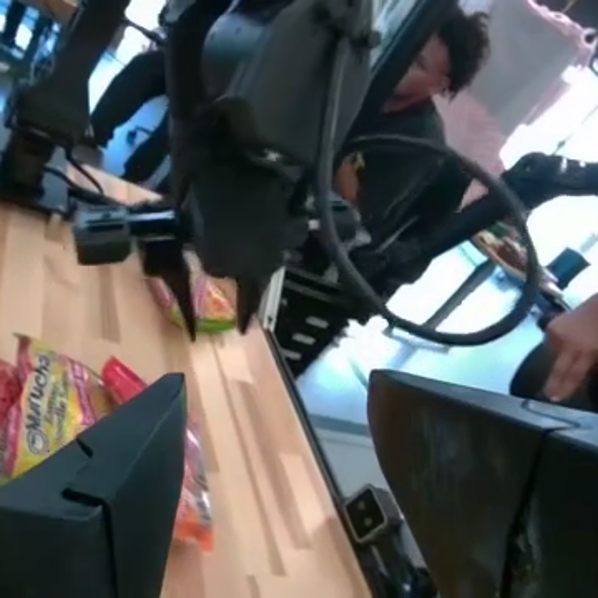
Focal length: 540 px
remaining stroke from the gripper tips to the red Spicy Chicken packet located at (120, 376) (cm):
31.5
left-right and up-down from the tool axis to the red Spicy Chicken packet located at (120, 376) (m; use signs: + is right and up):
[-0.103, -0.160]
